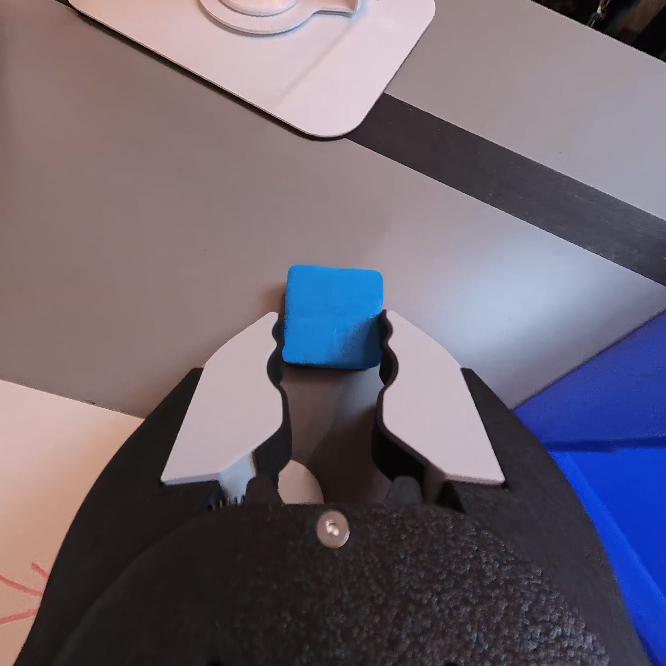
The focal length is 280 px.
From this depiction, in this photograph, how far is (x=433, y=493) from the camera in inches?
2.54

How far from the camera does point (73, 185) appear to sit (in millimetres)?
164

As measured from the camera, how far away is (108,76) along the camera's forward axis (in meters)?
0.181

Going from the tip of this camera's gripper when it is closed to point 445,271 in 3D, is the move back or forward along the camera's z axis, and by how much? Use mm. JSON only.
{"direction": "forward", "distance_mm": 26}

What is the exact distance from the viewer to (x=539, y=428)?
11.2 centimetres

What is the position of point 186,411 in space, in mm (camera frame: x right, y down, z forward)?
(-40, 22, 77)

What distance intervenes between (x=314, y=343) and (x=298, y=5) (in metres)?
0.240

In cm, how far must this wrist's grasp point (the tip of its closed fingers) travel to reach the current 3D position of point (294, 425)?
6.0

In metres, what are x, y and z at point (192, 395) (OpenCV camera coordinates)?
(-0.041, 0.018, 0.082)

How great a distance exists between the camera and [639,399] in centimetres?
9.1

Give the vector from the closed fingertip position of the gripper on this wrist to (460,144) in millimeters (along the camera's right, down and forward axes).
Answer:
(87, -120, 46)

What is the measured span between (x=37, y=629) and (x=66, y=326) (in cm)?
14.9

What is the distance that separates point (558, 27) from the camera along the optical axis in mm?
220

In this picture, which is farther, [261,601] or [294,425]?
[294,425]

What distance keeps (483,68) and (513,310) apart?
0.606 ft

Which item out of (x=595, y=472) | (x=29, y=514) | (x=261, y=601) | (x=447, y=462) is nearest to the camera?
(x=261, y=601)

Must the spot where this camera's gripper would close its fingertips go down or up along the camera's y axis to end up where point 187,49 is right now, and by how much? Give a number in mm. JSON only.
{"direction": "up", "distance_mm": 179}

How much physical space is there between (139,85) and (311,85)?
0.111 metres

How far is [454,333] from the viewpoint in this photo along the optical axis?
162mm

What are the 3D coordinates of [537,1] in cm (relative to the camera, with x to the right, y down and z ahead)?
(85.8, -138.7, 117.0)

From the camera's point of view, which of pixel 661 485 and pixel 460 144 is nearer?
pixel 661 485

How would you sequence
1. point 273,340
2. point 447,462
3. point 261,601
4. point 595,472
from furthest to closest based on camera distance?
point 595,472
point 273,340
point 447,462
point 261,601

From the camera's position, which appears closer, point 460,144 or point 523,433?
point 523,433

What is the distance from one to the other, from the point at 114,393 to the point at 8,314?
7.1 cm

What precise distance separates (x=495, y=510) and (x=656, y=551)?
17.6 centimetres

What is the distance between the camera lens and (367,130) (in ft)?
0.614

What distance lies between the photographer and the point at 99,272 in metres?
0.154
